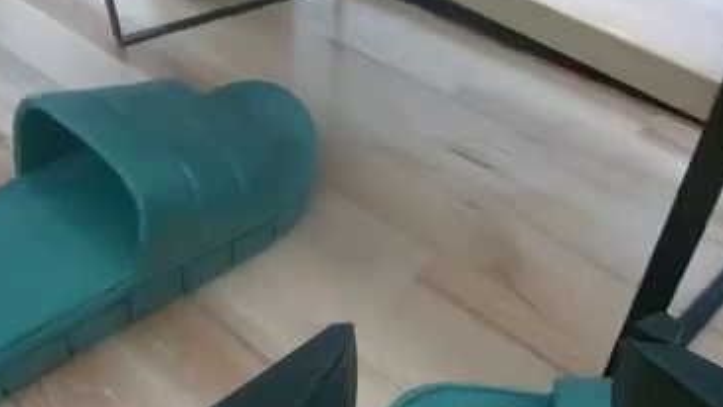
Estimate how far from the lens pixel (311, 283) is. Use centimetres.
30.2
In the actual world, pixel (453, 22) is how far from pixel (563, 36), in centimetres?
35.3
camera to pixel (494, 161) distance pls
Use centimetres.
38.1
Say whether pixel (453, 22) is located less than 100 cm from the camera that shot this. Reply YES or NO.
YES
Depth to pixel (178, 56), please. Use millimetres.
469
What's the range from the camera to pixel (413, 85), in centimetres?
44.7
